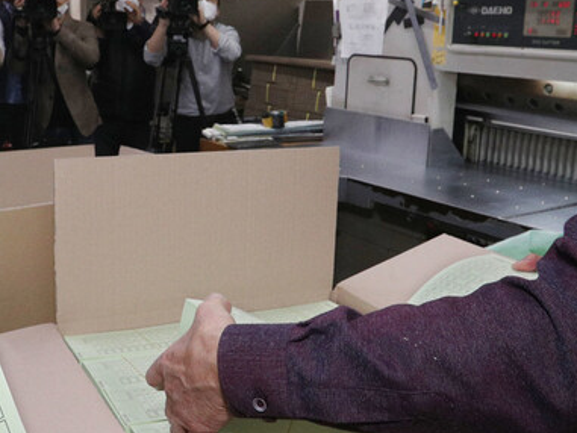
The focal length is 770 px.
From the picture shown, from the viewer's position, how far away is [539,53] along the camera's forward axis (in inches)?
82.4

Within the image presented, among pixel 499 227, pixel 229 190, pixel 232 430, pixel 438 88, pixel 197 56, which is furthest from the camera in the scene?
pixel 197 56

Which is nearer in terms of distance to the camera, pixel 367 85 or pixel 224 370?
pixel 224 370

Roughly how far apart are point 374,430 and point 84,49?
11.0ft

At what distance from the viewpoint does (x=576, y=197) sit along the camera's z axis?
2.13m

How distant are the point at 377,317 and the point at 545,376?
0.14 meters

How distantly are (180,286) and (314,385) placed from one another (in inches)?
22.1

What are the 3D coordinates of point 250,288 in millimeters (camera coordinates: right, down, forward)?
(-64, 118, 1247)

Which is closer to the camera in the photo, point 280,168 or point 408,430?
point 408,430

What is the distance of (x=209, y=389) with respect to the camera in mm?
709

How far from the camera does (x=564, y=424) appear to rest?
62 centimetres

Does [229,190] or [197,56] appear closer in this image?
[229,190]

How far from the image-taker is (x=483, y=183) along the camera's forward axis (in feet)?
7.44

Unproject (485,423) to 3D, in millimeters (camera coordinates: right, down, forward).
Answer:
(157, 168, 635)

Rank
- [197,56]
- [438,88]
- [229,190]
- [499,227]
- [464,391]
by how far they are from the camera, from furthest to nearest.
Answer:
[197,56] → [438,88] → [499,227] → [229,190] → [464,391]

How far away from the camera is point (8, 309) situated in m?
1.17

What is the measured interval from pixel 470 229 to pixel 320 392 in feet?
4.48

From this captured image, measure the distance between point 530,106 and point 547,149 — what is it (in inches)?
5.4

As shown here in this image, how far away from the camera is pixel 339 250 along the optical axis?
249 cm

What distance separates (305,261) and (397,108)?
1.38 metres

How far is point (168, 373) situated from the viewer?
2.48 feet

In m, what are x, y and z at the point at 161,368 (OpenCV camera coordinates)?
(-0.13, 0.16, 0.77)

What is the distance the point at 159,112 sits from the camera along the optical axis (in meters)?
3.90
